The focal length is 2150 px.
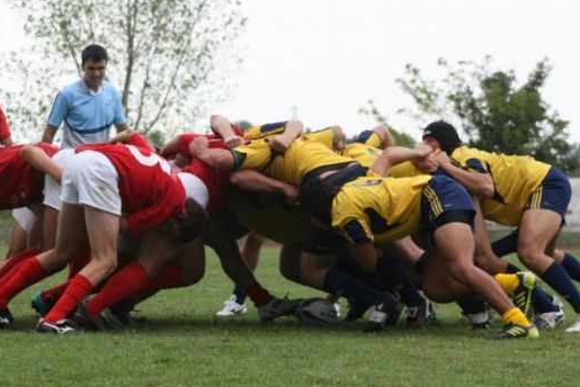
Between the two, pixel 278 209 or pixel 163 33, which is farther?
pixel 163 33

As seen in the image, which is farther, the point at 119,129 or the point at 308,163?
the point at 119,129

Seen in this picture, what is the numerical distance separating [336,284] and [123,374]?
508cm

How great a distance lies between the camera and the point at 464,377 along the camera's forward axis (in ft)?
36.8

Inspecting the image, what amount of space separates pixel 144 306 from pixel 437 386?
34.6 feet

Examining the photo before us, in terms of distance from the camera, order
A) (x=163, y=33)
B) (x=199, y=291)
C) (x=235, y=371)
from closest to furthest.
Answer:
(x=235, y=371)
(x=199, y=291)
(x=163, y=33)

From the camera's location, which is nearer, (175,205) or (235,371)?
(235,371)

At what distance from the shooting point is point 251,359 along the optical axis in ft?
40.9

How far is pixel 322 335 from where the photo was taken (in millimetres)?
15185

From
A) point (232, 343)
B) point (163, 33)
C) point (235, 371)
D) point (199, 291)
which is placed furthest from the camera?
point (163, 33)

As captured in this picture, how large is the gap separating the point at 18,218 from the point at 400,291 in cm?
369

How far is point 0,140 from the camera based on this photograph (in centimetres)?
1919

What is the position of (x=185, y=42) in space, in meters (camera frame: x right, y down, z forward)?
(-3.58, -5.17, 73.46)

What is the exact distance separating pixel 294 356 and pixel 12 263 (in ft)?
17.0

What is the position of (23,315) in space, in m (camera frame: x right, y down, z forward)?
(-2.30, 1.05, 18.56)

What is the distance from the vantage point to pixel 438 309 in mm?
20480

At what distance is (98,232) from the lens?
1493cm

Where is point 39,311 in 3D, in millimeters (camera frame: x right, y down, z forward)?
(-1999, 941, 17197)

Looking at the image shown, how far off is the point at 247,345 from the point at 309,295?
427 inches

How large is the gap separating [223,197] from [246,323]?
4.18 ft

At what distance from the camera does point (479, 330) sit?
53.7 feet

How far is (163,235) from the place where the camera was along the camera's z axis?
1614 cm

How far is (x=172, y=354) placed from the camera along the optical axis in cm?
1262
